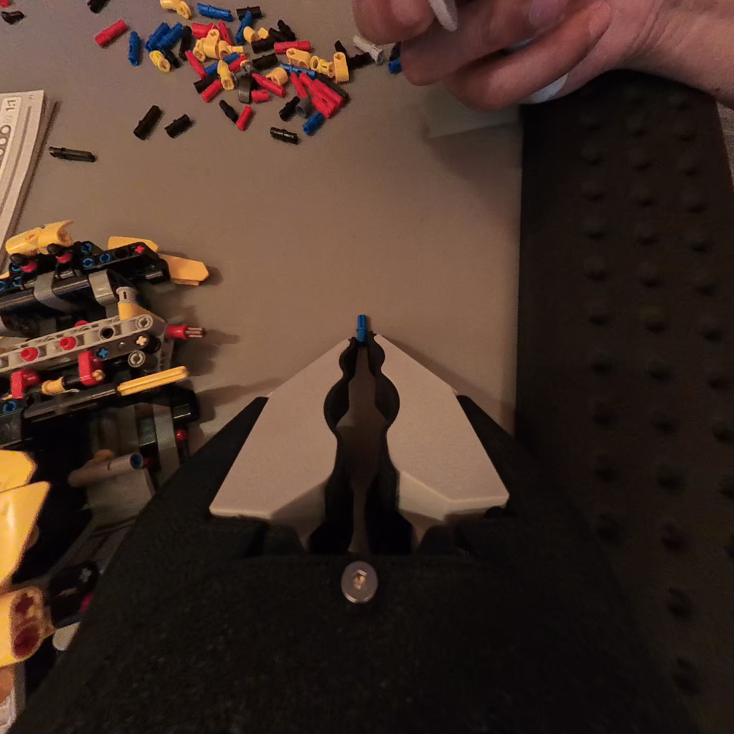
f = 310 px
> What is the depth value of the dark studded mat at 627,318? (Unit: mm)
134 millimeters
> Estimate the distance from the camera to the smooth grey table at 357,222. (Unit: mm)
172 millimeters
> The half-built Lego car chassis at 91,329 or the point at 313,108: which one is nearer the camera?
the half-built Lego car chassis at 91,329
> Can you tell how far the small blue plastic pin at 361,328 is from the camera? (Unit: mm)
152 millimeters
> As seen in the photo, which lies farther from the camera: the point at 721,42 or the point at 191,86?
the point at 191,86
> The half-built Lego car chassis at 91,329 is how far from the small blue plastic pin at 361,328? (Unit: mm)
117 millimeters
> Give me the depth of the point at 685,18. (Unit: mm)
142 millimeters
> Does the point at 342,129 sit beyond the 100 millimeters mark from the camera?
yes
